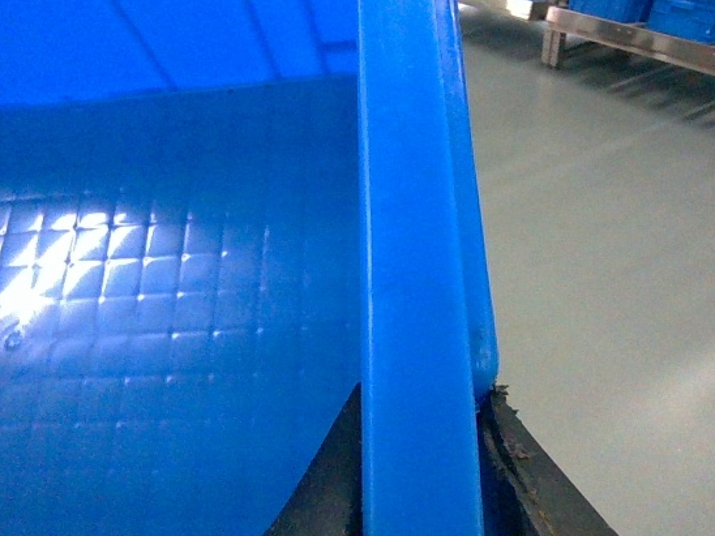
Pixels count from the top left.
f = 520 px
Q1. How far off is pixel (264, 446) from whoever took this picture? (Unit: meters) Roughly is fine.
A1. 0.22 m.

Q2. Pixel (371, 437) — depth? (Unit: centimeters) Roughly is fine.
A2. 7 cm.

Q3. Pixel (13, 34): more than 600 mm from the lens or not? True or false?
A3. False.

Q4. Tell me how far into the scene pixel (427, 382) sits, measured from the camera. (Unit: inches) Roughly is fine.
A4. 3 in.

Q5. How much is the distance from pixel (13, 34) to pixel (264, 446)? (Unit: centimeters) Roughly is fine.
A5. 24 cm.

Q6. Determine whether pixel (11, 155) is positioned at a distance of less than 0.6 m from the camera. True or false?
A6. True.

